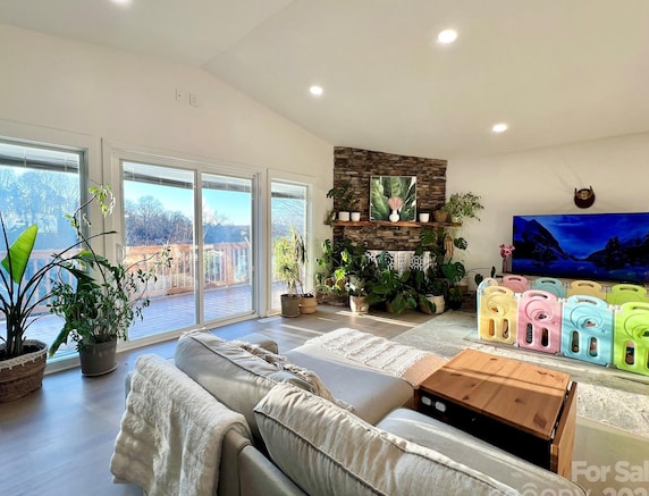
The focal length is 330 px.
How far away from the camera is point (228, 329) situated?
4.23m

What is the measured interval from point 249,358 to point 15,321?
2394 millimetres

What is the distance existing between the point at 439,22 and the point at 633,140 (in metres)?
3.76

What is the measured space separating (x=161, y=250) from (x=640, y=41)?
502 cm

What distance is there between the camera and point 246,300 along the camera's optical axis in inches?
188

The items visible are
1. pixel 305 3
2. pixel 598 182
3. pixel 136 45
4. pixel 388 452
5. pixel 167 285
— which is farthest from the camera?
pixel 598 182

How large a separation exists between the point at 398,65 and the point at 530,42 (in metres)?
1.17

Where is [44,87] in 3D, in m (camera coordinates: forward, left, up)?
(2.88, 2.44, 1.40)

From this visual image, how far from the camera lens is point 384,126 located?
4.78 meters

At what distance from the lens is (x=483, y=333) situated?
401cm

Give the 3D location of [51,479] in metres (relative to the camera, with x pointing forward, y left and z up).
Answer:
(1.76, 1.47, -1.25)

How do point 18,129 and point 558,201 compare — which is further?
point 558,201

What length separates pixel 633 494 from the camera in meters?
1.69

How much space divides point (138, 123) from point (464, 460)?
3953mm

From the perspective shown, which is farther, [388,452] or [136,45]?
[136,45]

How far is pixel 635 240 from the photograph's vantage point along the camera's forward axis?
430cm

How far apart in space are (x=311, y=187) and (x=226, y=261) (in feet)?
6.18

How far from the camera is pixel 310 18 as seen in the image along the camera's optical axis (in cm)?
288

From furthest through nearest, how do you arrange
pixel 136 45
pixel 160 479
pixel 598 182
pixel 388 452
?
1. pixel 598 182
2. pixel 136 45
3. pixel 160 479
4. pixel 388 452

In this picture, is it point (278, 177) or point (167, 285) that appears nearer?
point (167, 285)

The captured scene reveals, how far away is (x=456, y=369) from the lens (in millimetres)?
1994

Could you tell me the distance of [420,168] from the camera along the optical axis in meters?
6.04

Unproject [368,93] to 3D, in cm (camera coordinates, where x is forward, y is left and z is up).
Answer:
(397, -53, 186)
